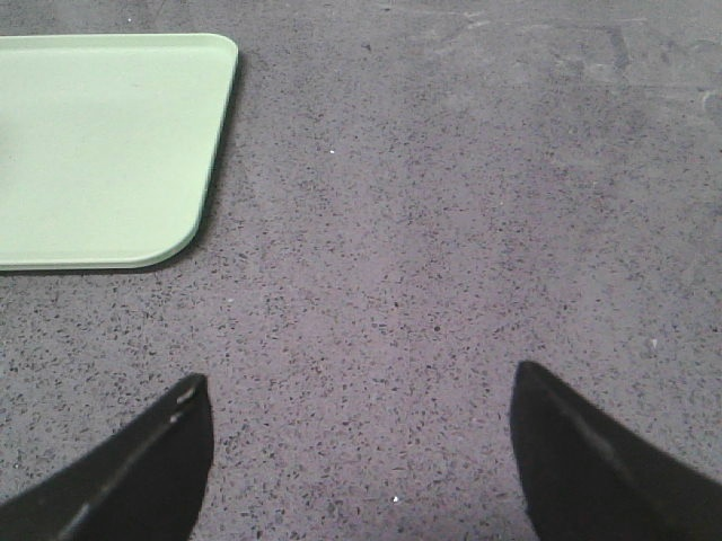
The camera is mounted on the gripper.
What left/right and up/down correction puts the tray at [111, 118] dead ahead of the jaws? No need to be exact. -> left: 19 cm, then up: 2 cm
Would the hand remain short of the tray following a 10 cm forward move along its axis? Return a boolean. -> true
